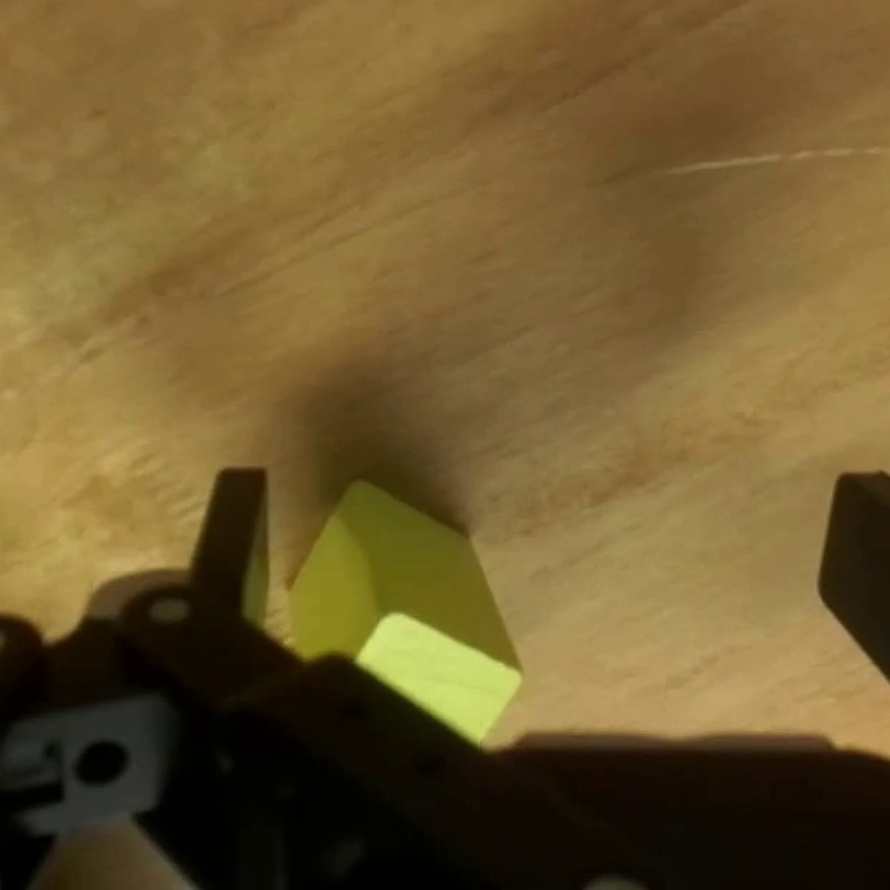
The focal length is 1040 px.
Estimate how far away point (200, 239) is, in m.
0.157
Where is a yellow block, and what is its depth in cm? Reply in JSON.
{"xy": [390, 588], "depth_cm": 15.8}
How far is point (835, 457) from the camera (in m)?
0.198
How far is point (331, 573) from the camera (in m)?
0.174
